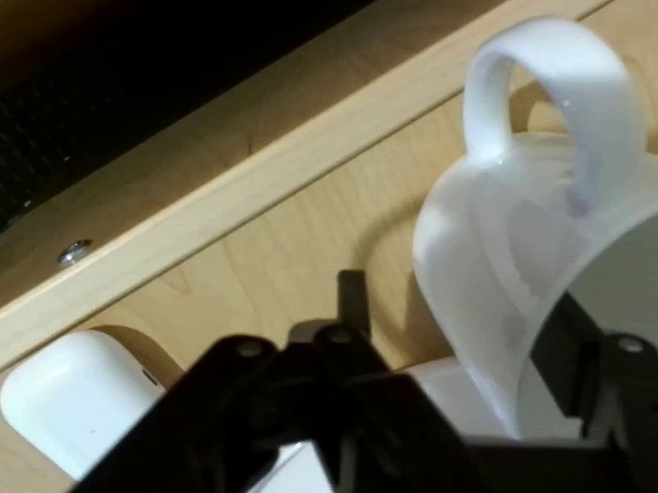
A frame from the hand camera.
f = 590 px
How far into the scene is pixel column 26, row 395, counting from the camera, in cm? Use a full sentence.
The depth of pixel column 26, row 395 is 19.7 cm.
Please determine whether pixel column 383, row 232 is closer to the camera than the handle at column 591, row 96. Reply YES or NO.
NO.
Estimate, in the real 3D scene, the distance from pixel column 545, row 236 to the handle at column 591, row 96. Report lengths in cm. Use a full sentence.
From pixel column 545, row 236 to the handle at column 591, row 96 it is 3.8 cm.
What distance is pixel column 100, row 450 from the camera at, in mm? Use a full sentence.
From the viewpoint of this photo, pixel column 100, row 450 is 204 mm away.
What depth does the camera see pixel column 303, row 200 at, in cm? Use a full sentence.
Pixel column 303, row 200 sits 20.3 cm from the camera.
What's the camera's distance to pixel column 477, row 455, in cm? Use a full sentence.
Looking through the camera, pixel column 477, row 455 is about 9.1 cm away.
